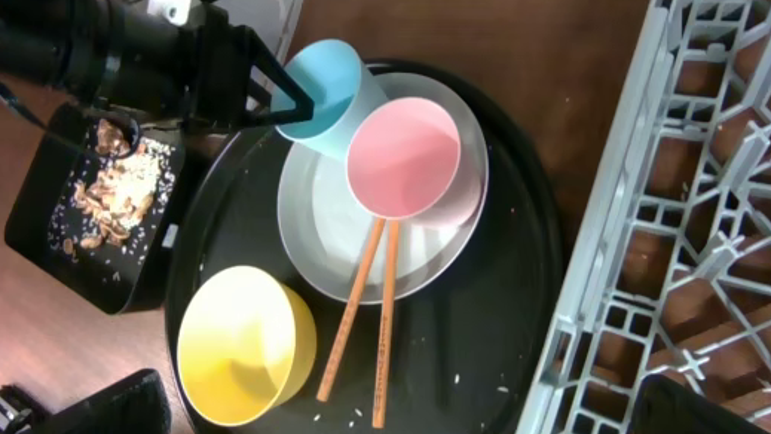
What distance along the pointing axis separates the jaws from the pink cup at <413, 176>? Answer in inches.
8.2 in
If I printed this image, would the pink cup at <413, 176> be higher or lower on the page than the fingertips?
Higher
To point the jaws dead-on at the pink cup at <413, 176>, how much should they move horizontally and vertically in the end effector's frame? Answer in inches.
Right by 0.4 in, down by 1.0 in
